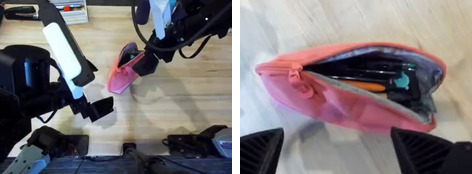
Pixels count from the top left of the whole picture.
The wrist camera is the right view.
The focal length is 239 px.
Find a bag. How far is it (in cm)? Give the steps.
Location: (350, 98)
Edges: (255, 72), (432, 93)
Size in the image = √((432 − 255)² + (93 − 72)²) = 178 px
Physical size ≈ 21.5 cm
Depth = focal length × physical size ÷ size in the image = 239 × 21.5 ÷ 178 = 28.9 cm
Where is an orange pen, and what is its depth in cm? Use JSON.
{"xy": [367, 85], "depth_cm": 29.7}
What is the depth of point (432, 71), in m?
0.281
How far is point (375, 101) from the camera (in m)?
0.264
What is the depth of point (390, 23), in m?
0.333
